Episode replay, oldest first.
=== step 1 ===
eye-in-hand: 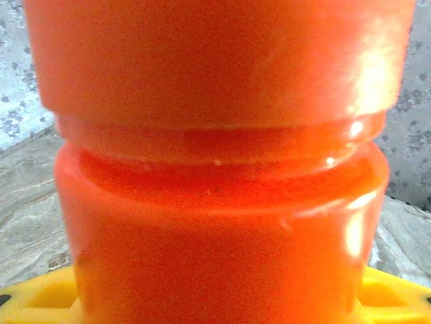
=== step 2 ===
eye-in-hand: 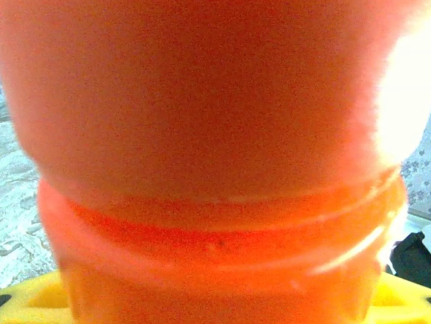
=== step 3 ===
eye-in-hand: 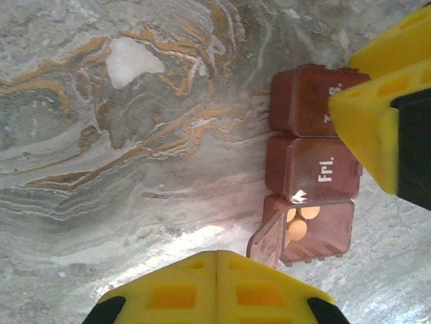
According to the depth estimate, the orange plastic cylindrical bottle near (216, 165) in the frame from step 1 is 4.6 cm from the camera.
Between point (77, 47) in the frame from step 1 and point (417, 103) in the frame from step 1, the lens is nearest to point (77, 47) in the frame from step 1.
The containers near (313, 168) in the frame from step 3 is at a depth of 12.4 cm.
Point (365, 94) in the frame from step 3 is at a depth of 9.8 cm.
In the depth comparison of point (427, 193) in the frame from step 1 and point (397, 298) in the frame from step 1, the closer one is point (397, 298) in the frame from step 1.
